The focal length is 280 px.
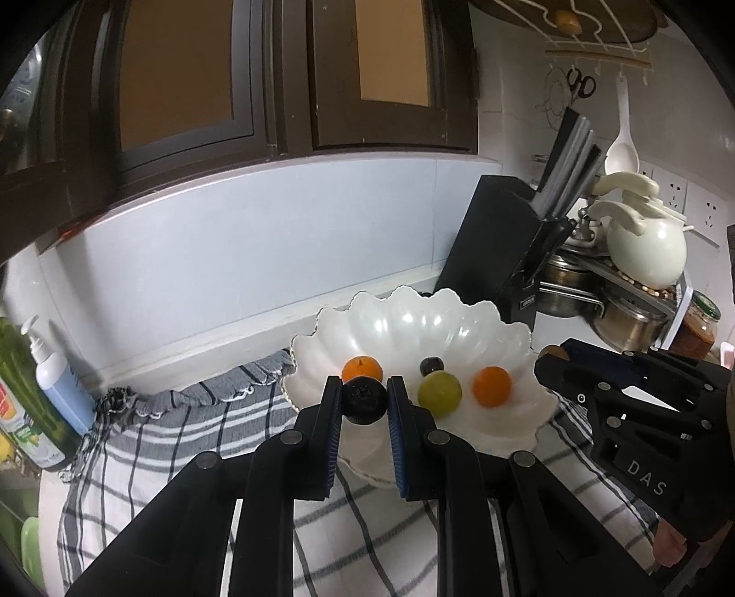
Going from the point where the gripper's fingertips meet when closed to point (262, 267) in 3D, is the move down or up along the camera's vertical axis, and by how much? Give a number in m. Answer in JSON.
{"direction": "up", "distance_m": 0.091}

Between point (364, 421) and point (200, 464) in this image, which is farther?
point (364, 421)

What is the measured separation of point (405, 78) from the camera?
0.365 metres

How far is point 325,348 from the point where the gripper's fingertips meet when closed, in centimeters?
20.4

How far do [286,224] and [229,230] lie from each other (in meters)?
0.071

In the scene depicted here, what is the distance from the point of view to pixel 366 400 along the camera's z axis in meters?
0.115

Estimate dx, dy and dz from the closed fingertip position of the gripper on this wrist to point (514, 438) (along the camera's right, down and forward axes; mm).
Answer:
(136, 79, 81)

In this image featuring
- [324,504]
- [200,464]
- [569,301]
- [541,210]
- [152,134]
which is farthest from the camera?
[569,301]

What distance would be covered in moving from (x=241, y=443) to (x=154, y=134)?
0.461 meters

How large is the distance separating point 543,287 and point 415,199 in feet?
0.807

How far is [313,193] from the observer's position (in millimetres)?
324

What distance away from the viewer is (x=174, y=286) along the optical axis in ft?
0.938

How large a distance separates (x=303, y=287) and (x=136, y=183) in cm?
31.9

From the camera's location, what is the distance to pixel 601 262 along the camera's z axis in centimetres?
33.1

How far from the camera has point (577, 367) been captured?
111mm

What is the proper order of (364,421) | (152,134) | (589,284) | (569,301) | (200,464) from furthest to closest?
1. (569,301)
2. (589,284)
3. (152,134)
4. (364,421)
5. (200,464)

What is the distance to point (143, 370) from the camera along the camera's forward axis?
0.291 meters

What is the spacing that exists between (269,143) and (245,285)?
233 mm

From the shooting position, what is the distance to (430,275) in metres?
0.476

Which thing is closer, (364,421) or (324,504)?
(364,421)

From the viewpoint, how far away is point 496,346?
1.059 ft

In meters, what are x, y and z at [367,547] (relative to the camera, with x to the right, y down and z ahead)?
(0.003, 0.193, 0.172)

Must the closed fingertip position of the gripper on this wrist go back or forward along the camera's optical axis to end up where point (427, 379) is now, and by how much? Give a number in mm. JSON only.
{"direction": "forward", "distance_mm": 143}

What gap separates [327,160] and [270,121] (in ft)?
0.475

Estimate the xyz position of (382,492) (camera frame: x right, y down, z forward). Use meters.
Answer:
(0.016, 0.162, 0.217)

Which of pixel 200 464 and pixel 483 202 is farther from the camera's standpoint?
pixel 483 202

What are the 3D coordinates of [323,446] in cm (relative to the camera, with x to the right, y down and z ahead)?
(-1.1, 3.8, 7.3)
